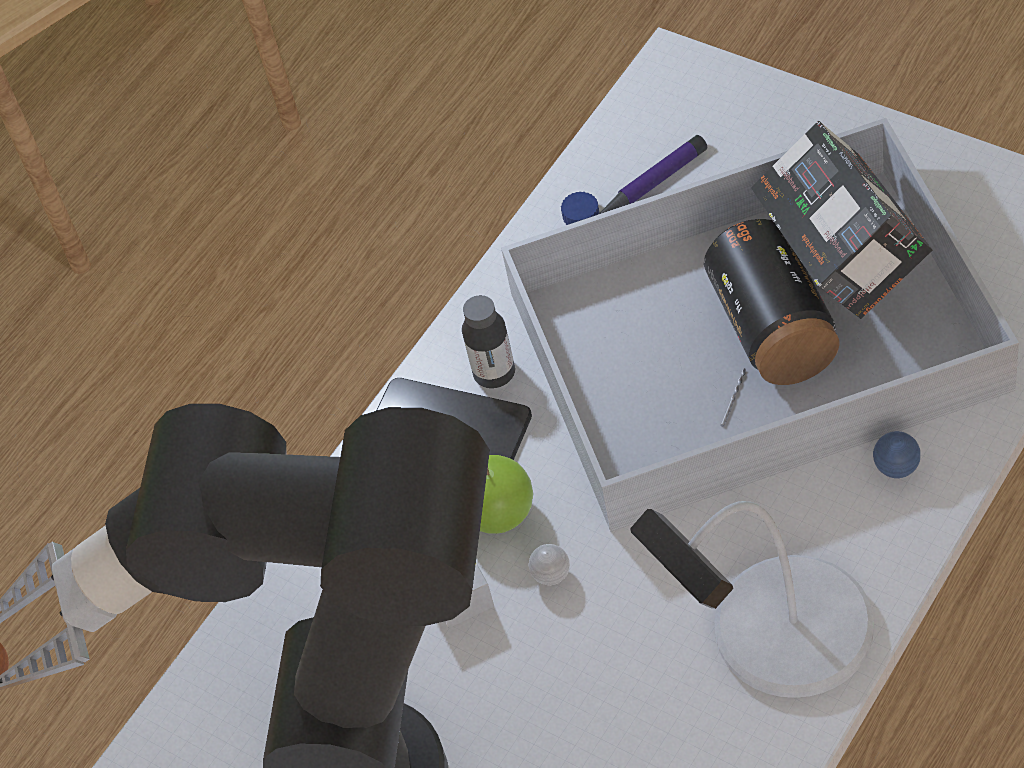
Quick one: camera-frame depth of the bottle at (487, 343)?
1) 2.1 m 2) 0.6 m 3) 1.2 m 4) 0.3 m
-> 1)
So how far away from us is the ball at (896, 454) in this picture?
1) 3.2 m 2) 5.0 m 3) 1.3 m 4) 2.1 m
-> 4)
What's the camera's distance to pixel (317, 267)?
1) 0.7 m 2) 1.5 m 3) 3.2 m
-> 3)
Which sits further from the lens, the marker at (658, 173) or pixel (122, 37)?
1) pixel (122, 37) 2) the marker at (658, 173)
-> 1)
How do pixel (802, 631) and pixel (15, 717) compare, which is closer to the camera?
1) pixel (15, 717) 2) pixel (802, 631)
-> 2)
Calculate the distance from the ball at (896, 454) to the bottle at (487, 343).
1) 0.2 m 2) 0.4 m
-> 2)
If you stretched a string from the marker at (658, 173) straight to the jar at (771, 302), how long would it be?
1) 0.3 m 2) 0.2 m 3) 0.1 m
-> 1)
